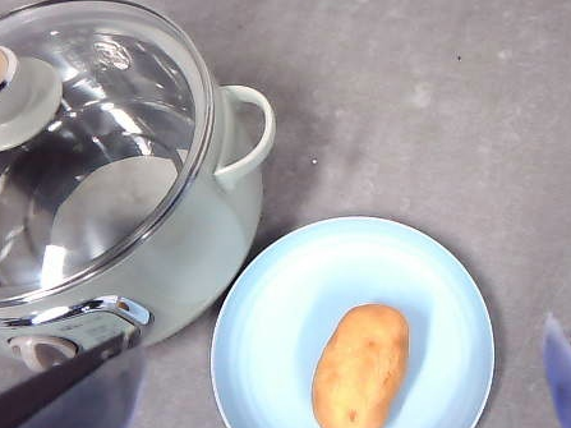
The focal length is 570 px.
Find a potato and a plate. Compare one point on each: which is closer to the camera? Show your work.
Potato: pixel (362, 363), depth ≈ 36.8 cm
Plate: pixel (334, 266), depth ≈ 45.3 cm
Depths: 36.8 < 45.3
Closer: potato
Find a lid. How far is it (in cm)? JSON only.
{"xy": [73, 104], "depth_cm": 46.2}
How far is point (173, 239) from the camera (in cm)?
35.8
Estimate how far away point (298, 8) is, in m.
0.591
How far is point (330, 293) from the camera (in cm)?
44.7
